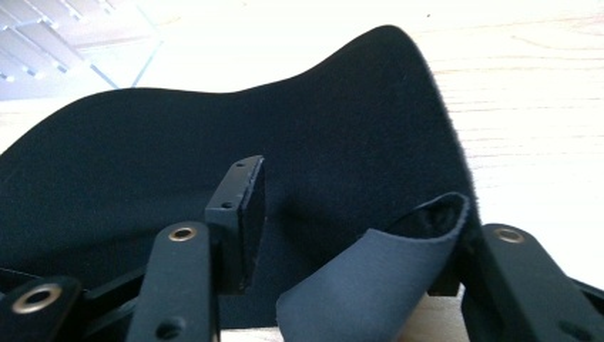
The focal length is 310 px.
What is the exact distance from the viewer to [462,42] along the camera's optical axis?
158mm

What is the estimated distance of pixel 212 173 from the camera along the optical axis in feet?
0.465

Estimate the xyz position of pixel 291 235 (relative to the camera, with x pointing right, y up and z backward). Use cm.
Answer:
(-0.4, -2.5, -11.9)

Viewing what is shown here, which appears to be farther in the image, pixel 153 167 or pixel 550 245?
pixel 153 167

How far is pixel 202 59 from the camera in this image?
22.5 centimetres

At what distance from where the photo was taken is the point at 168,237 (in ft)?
0.226

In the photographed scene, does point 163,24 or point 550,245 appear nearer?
point 550,245

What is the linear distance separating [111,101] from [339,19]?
0.466 feet

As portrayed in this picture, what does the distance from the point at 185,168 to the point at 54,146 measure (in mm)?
51

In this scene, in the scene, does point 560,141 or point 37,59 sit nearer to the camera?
point 560,141

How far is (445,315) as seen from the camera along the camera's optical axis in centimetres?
10.5

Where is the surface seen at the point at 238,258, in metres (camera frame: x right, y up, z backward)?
(-0.015, -0.022, -0.076)

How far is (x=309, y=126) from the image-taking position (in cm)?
15.1

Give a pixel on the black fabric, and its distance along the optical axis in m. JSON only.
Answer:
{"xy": [215, 136], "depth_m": 0.162}

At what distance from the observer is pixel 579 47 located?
136mm

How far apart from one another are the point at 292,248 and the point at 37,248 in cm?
8.4

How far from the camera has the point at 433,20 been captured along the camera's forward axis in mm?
172

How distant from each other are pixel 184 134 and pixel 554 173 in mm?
162
